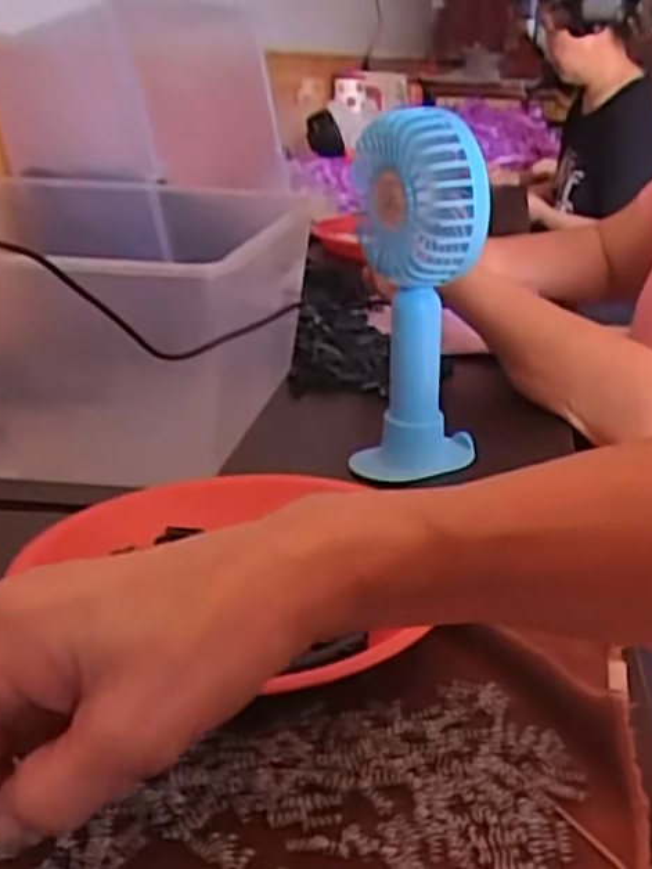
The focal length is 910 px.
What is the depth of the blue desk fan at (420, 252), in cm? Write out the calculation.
Endpoints: (420, 107), (418, 483)
True size ≈ 23.6 cm
Size in pixels = √((420 - 418)² + (483 - 107)²) = 376 px
Distance = focal length × true size / size in pixels = 910 × 23.6 / 376 = 57.1 cm
